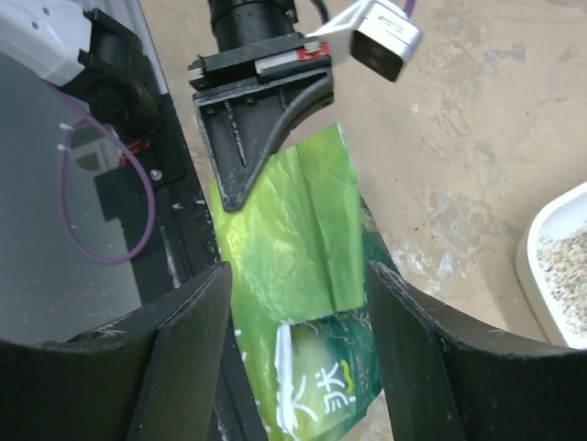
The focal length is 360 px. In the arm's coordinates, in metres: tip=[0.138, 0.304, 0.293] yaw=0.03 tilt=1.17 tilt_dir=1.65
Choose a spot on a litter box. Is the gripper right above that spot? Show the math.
Litter box: at (559, 220)
Where the gripper would land: (312, 293)
Gap right in the image: about 0.274 m
Gap up in the image: about 0.100 m
Image right, in the arm's axes = (cos(yaw), sin(yaw)) = (cos(0.03), sin(0.03)) = (1.000, 0.030)
Image up, in the arm's axes = (-sin(yaw), cos(yaw)) = (-0.030, 1.000)
Move = gap right * image right + gap up * image up = 0.274 * (1.000, 0.030) + 0.100 * (-0.030, 1.000) = (0.271, 0.108) m
Target = tip + move = (0.138, 0.304) + (0.271, 0.108) = (0.409, 0.412) m
Length of the move = sqrt(0.271^2 + 0.108^2) = 0.292 m
Lined up (within 0.02 m)? 0.292 >= 0.02, so no
